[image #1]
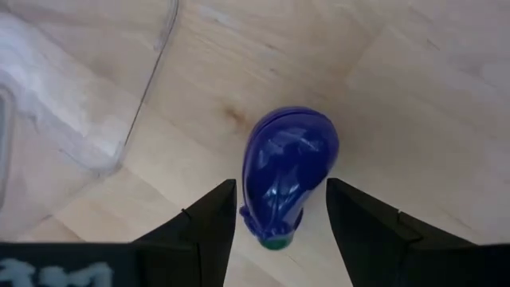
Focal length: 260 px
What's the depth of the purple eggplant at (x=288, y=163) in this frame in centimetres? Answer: 9.7 centimetres
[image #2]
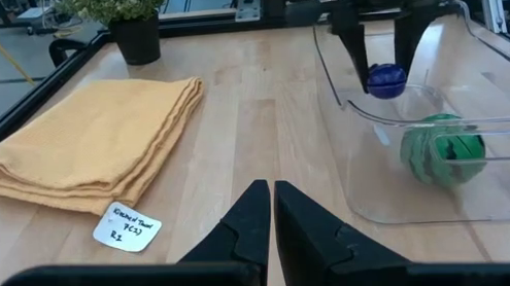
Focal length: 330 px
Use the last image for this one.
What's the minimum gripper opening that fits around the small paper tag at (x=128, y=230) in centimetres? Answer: 3.4 centimetres
